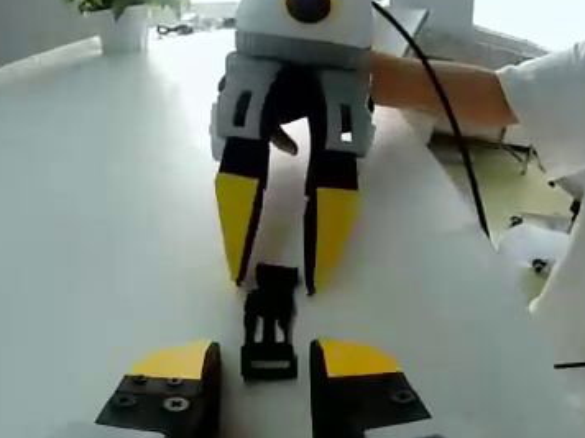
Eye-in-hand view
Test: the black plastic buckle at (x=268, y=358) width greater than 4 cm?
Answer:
no
